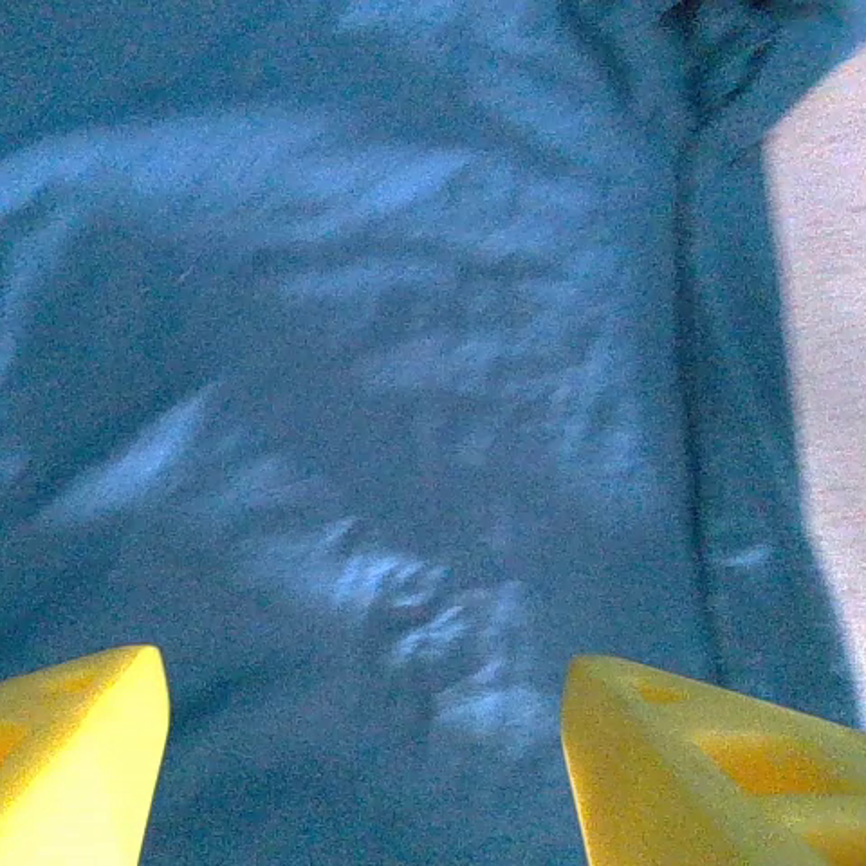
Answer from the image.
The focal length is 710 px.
can u tell if the fabric at pixel <320, 350> is left or right of gripper
Answer:
Left
